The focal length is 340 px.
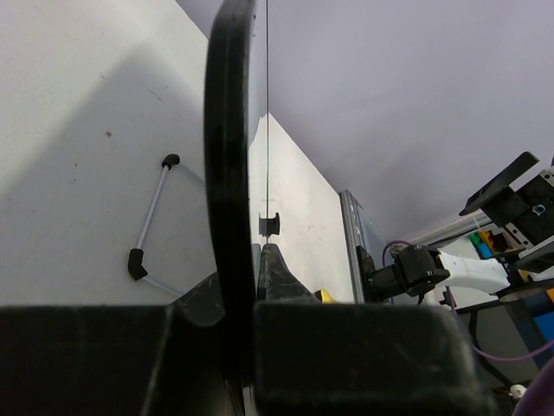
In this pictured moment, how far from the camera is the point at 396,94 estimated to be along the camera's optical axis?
0.728 m

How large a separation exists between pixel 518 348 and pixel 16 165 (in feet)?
8.559

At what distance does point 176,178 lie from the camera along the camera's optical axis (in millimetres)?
368

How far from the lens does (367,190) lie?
90.3cm

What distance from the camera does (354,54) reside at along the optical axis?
676 millimetres

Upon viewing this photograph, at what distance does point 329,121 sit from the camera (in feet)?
2.537

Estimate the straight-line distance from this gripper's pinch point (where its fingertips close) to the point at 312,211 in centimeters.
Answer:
51.5

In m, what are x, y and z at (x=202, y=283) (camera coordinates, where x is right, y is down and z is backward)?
(-0.019, 0.021, -0.097)

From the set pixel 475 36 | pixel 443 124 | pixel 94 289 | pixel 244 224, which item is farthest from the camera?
pixel 443 124

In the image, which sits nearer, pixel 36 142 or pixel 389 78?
pixel 36 142

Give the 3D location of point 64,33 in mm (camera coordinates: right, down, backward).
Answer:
(-202, -175, -330)

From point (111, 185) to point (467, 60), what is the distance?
2.340 feet

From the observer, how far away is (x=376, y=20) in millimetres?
636

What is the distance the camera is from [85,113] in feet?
1.002

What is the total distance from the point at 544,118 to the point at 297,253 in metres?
0.672

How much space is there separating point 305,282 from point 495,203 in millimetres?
303

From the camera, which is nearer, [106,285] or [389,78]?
[106,285]

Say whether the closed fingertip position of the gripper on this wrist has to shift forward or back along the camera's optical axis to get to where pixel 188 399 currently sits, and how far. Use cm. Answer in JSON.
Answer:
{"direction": "back", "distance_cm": 9.8}

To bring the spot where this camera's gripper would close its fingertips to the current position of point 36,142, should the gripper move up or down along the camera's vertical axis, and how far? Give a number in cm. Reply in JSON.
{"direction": "up", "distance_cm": 6.8}

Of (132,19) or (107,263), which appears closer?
(107,263)

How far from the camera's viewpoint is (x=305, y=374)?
31mm

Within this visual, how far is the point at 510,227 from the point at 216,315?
552 mm

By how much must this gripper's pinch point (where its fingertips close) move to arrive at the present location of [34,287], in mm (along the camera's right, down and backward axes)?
(-140, 30, -58)

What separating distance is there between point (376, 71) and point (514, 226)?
39.8cm

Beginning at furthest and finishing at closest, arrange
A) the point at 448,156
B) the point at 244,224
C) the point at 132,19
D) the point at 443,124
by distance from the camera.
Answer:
the point at 448,156 → the point at 443,124 → the point at 132,19 → the point at 244,224

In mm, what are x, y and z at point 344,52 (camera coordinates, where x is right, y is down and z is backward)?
(149, -317, -674)

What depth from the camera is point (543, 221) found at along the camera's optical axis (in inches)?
18.29
